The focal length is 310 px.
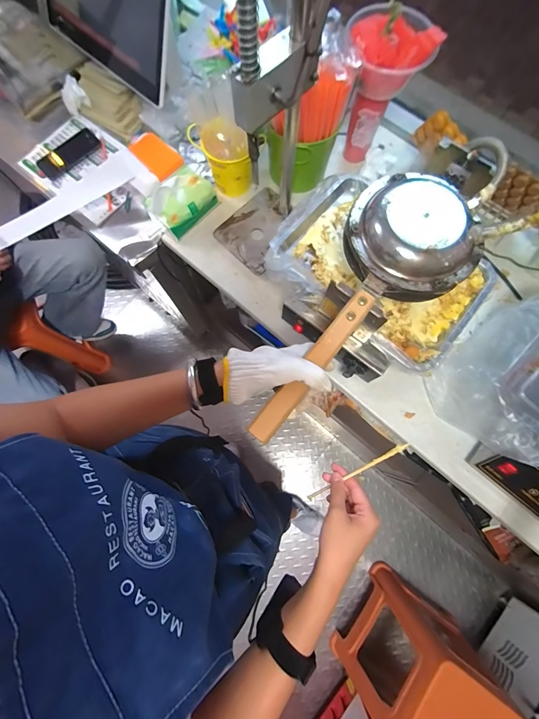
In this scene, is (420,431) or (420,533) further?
(420,533)

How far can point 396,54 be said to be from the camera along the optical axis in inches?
21.11

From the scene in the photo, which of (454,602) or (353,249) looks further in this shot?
(454,602)

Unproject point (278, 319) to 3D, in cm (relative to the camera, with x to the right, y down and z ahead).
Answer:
(1.8, -8.7, 67.3)

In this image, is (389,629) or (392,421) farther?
(389,629)

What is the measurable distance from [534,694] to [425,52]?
163.2 centimetres

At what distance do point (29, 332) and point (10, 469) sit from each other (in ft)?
3.432

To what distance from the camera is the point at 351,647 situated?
3.494ft

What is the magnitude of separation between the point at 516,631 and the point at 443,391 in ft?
3.715

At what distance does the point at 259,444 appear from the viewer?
1.365 metres

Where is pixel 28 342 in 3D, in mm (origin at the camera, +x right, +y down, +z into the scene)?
(-826, -57, 1057)

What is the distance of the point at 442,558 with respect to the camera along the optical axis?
1244 millimetres

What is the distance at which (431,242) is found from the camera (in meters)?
0.419

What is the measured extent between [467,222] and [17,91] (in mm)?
1136

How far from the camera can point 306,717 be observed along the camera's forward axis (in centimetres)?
111.2

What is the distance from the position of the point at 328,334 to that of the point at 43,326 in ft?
3.681

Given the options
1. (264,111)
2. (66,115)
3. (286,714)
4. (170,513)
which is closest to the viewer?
(170,513)

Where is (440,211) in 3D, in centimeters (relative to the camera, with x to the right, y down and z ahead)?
(23.1, -20.0, 42.3)

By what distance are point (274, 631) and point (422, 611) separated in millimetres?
1011

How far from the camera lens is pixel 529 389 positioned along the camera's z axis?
53.7 centimetres

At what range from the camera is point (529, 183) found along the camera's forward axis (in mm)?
577

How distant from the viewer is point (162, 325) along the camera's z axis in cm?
147.7

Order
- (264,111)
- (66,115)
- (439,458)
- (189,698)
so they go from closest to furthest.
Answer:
(189,698) → (264,111) → (439,458) → (66,115)
